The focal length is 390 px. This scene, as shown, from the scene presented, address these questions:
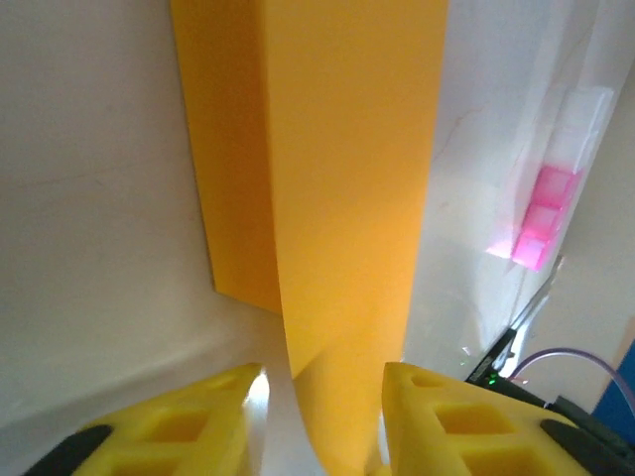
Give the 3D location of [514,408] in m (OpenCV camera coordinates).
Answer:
(0.035, 0.030, 0.068)

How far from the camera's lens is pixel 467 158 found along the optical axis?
18.9cm

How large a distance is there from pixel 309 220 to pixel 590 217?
2.048 feet

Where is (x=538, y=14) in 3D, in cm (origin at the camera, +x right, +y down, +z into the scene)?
(10.8, -10.9, 18.9)

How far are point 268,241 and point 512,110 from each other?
18.8cm

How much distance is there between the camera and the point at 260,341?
121 millimetres

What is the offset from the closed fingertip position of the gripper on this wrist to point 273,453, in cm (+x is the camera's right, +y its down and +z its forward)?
(-1.9, 5.1, 5.9)

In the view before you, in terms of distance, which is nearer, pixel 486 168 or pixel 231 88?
pixel 231 88

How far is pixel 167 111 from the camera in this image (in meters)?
0.074

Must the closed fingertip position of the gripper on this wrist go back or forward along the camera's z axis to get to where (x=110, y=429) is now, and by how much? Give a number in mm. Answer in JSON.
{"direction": "back", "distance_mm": 30}

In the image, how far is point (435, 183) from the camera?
172mm

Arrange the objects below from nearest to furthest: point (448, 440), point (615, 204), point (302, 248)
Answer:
point (448, 440) → point (302, 248) → point (615, 204)

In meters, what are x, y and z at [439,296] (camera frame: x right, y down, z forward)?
(0.072, 0.035, 0.231)

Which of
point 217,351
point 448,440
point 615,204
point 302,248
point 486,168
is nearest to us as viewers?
point 448,440

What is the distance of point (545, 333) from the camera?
0.670 metres

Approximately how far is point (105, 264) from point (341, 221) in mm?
50

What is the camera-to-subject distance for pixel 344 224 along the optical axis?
9.1 centimetres

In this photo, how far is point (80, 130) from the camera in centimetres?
6.5

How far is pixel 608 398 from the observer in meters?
0.620

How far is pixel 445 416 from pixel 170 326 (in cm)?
6.4

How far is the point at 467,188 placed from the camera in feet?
0.663

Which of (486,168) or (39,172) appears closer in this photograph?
(39,172)

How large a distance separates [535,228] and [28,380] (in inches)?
13.29

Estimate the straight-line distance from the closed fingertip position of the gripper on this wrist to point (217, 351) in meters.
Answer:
0.033

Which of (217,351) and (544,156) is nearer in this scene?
(217,351)

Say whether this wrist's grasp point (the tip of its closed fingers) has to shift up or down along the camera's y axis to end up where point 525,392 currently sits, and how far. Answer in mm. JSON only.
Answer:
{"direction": "down", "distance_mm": 117}
